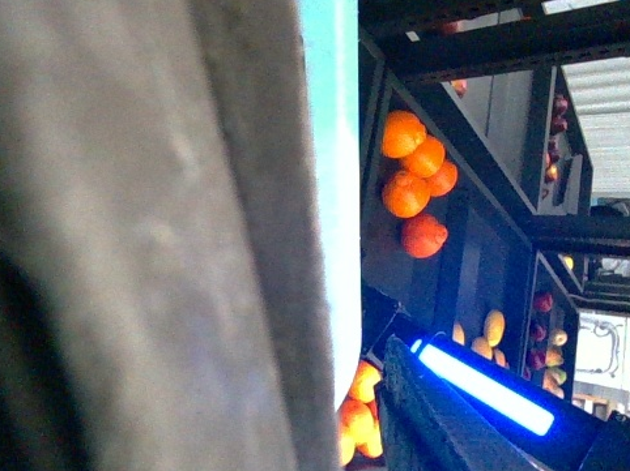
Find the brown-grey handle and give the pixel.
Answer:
(122, 232)

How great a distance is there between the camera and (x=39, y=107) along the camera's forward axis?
94mm

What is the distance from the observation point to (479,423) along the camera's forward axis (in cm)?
7.4

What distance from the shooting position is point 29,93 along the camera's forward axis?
3.63 inches

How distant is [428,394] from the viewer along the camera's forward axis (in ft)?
0.283

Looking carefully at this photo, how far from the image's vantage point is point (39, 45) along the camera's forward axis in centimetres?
9.3

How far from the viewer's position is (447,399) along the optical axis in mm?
81
